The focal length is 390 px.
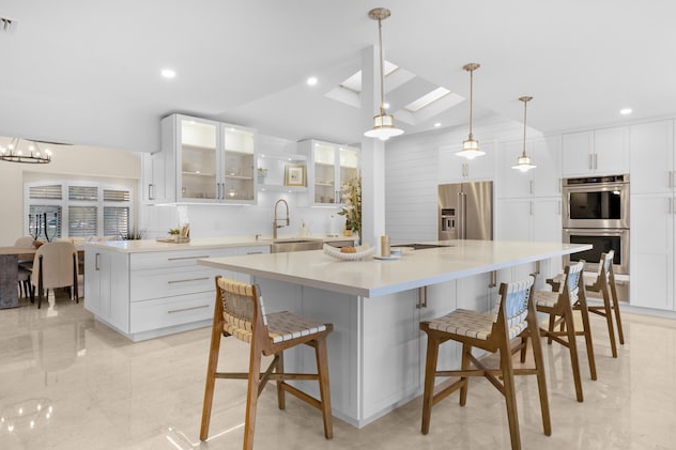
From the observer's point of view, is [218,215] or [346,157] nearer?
[218,215]

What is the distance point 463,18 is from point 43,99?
4.18 metres

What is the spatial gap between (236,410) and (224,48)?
8.13 ft

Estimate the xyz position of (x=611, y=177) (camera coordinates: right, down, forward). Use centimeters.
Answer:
(332, -57, 474)

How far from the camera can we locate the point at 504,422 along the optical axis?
210cm

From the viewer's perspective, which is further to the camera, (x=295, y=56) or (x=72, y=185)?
(x=72, y=185)

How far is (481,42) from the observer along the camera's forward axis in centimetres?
273

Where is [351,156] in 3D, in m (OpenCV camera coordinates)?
(0.23, -1.16, 6.62)

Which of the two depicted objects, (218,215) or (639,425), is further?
(218,215)

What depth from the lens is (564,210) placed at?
16.6ft

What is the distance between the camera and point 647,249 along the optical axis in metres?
4.54

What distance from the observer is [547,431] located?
6.49 ft

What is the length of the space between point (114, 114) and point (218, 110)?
1.23m

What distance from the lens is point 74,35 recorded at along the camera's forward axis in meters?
2.69

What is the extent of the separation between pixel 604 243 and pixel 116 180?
27.5ft

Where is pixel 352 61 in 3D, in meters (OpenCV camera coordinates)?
(0.12, -1.32, 3.17)

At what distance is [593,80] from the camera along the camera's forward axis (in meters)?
3.41

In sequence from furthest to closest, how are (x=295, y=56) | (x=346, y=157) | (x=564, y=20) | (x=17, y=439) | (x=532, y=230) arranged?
(x=346, y=157), (x=532, y=230), (x=295, y=56), (x=564, y=20), (x=17, y=439)

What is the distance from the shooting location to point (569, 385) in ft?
8.44

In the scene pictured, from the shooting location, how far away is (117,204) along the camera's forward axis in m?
7.83

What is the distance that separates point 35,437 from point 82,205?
21.9 feet

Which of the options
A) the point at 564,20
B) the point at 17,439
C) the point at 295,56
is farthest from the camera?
the point at 295,56

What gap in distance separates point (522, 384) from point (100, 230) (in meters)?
7.80
